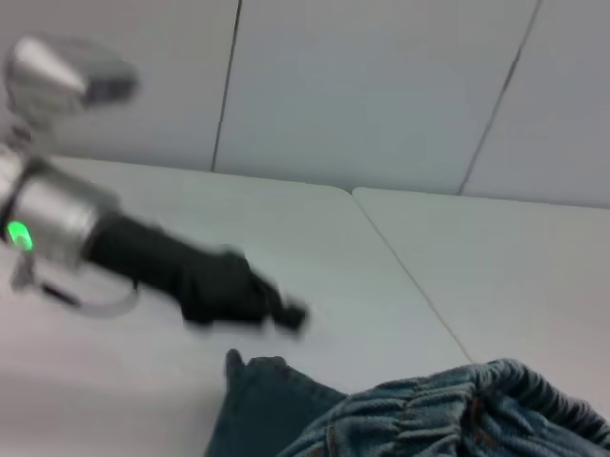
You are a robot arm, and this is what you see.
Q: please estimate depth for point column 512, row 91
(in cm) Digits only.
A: 80.9
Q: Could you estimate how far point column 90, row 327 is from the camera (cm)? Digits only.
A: 46.8
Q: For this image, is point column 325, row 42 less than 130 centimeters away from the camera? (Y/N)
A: Y
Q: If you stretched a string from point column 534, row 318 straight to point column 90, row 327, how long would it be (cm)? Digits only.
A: 45.4
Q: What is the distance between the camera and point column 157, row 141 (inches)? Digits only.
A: 29.2
